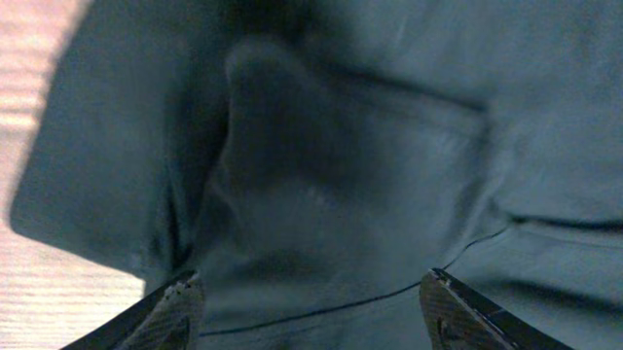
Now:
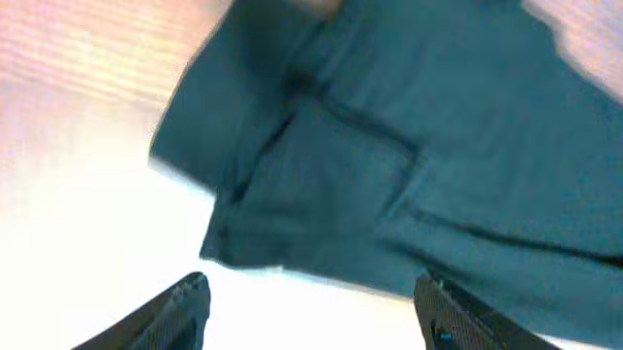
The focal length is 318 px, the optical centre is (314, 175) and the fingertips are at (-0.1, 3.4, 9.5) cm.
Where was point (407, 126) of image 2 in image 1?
[457, 74]
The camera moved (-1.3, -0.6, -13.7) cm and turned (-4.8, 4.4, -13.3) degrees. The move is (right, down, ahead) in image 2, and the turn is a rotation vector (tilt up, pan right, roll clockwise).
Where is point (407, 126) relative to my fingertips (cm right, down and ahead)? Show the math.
In image 1: (457, 74)
Lens distortion: small
Corrected for the turn = (457, 74) rotated by (4.8, -4.4, 13.3) degrees = (454, 81)
Shift in x = 454 - 407 = 47 px
Pixels from centre = 454 - 314 = 140 px
Depth = (focal length * move right - pixels from centre * move ahead) / shift = (318 * (-1.3) - 140 * (-13.7)) / 47 = (-413.4 - (-1918)) / 47 = 1504.6 / 47 = 32.0 cm
Right of the camera = (x - centre x) * depth / focal length = (407 - 314) * 32.0 / 318 = 9.4 cm
Down from the camera = (y - centre y) * depth / focal length = (126 - 175) * 32.0 / 318 = -4.9 cm
Offset = (right, down, depth) - fingertips = (9.4, -4.9, 32.0) - (-0.1, 3.4, 9.5) = (9.5, -8.3, 22.5) cm
Between the fingers? no
